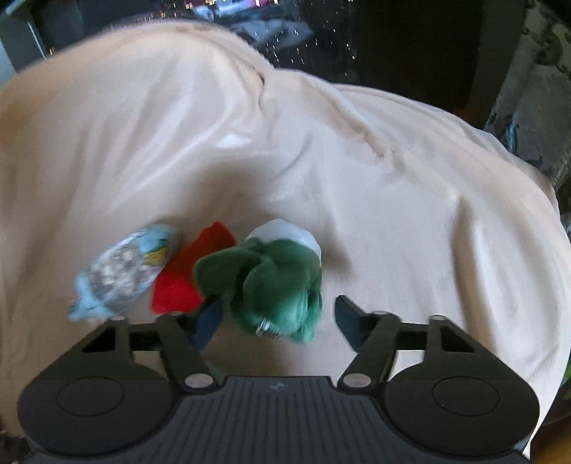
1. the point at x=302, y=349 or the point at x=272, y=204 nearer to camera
point at x=302, y=349
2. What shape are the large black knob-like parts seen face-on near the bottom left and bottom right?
Round, like discs
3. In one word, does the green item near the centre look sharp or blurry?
Blurry
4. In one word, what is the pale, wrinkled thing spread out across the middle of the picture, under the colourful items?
Cloth
